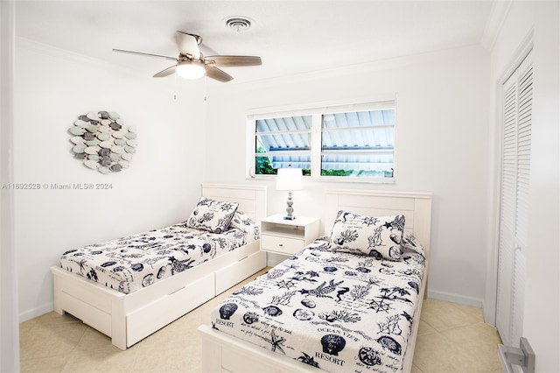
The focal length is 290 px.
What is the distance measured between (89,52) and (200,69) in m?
1.38

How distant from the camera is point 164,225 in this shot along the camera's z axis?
12.6 ft

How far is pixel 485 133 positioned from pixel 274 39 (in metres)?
2.12

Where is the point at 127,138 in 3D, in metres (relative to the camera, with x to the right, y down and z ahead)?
(-1.74, -0.54, 3.32)

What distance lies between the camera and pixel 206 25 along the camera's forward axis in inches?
91.4

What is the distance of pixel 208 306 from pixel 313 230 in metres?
1.38

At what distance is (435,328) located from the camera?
244cm

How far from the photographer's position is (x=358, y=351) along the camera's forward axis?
4.35 ft

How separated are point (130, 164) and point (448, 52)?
11.7 ft

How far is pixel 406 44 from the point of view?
269 centimetres

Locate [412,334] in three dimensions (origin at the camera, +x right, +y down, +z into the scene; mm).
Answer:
(802, 892, 1768)

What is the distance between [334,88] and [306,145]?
766mm

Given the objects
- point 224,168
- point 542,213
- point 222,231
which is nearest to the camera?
point 542,213

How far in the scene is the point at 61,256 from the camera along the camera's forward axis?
273 cm

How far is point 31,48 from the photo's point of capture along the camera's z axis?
256 cm

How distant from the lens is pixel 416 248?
2723mm

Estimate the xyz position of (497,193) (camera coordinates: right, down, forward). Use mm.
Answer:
(1819, 62, 2445)

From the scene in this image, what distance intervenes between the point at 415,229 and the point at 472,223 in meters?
0.51

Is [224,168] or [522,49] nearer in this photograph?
[522,49]

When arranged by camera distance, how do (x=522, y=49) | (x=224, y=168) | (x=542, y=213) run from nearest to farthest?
(x=542, y=213) < (x=522, y=49) < (x=224, y=168)

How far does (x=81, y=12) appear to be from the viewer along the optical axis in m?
2.15

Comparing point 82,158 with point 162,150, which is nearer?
point 82,158

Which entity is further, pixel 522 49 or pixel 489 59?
pixel 489 59
